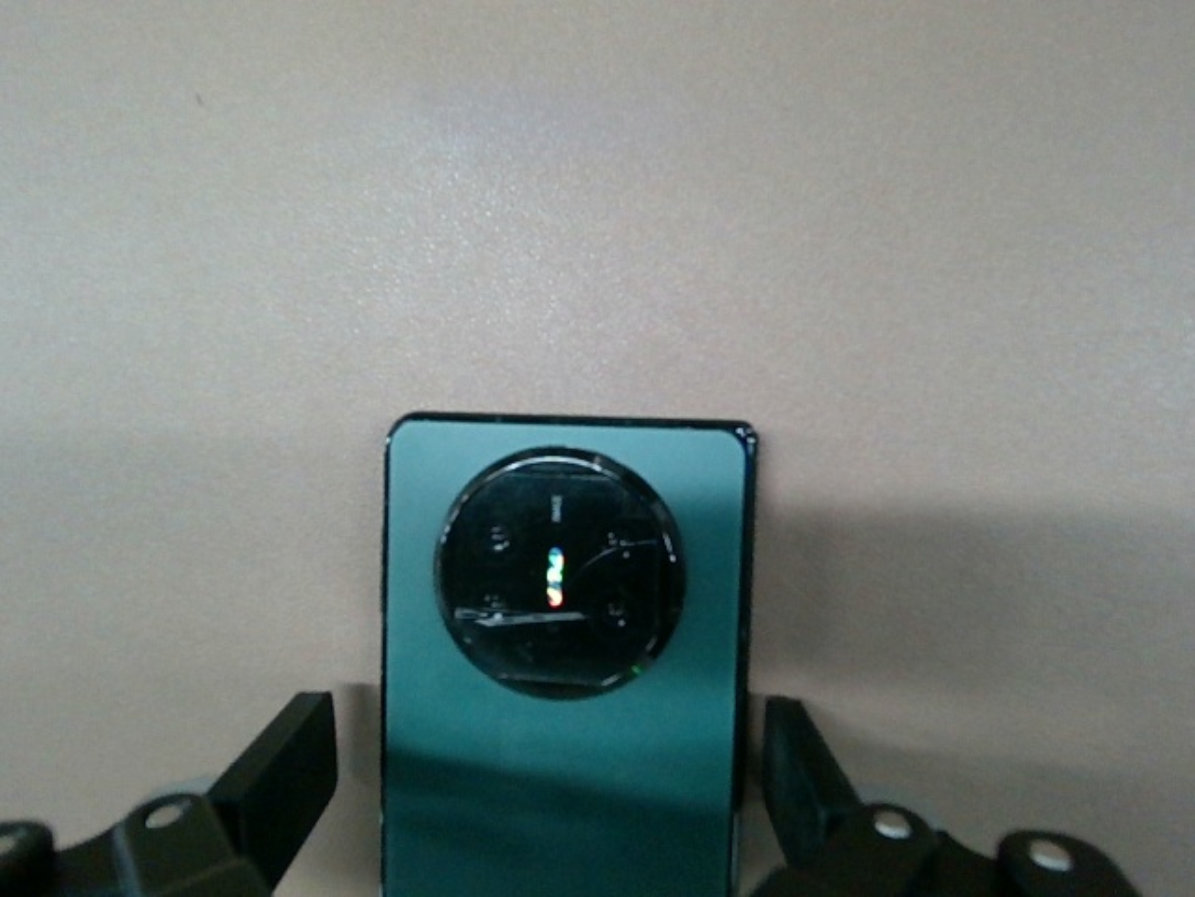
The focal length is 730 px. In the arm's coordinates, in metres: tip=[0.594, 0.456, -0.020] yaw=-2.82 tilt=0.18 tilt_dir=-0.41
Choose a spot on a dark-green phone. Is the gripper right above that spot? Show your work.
Dark-green phone: at (561, 748)
Where the gripper would land: (554, 714)
Error right in the picture: about 0.005 m
Error up in the picture: about 0.003 m
Picture right, in the arm's axes = (cos(yaw), sin(yaw)) = (cos(-2.82), sin(-2.82)) = (-0.949, -0.316)
Picture up, in the arm's axes = (-sin(yaw), cos(yaw)) = (0.316, -0.949)
Move = error right * picture right + error up * picture up = 0.005 * (-0.949, -0.316) + 0.003 * (0.316, -0.949) = (-0.004, -0.004) m
Goal = tip + move = (0.594, 0.456) + (-0.004, -0.004) = (0.590, 0.452) m
Distance to move = sqrt((-0.004)^2 + (-0.004)^2) = 0.006 m
Lined up (within 0.02 m)? 0.006 < 0.02, so yes
